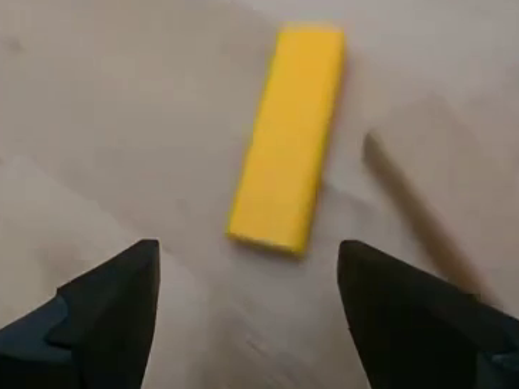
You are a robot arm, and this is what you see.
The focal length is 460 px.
Operator: Based on the image, should the gripper go left or right to retreat from the yellow block at 285,158?
Robot: left
Operator: Suppose the gripper extends 2 in forward. Do the fingertips end up beyond the point level with the yellow block at 285,158?
Robot: Yes
Operator: Which vertical direction in the image takes the gripper toward the yellow block at 285,158, down or up?
Robot: up
